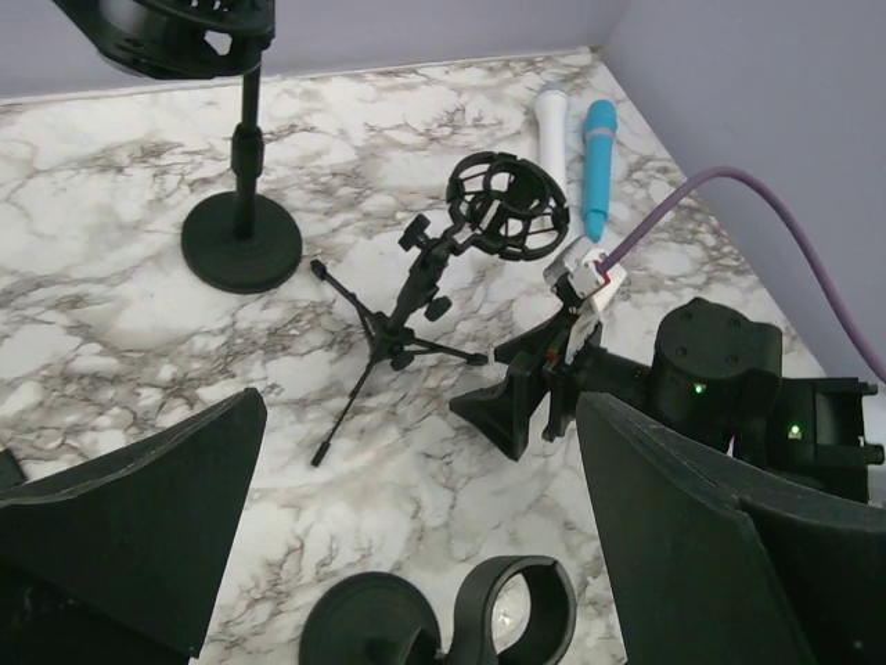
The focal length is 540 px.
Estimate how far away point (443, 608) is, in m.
0.447
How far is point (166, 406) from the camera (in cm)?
43.9
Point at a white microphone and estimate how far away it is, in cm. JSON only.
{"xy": [551, 103], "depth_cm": 71.8}
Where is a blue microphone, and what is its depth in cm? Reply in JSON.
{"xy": [601, 123], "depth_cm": 74.3}
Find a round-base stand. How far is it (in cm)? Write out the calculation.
Position in the image: (254, 263)
Edge pixels: (182, 243), (301, 243)
Apparent size = 301 - 182 = 119 px
Actual size ≈ 10.6 cm
Distance = focal length * actual size / apparent size = 540 * 10.6 / 119 = 48.1 cm
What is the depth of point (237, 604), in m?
0.399
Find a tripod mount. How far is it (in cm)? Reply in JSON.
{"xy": [508, 214], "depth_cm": 38.2}
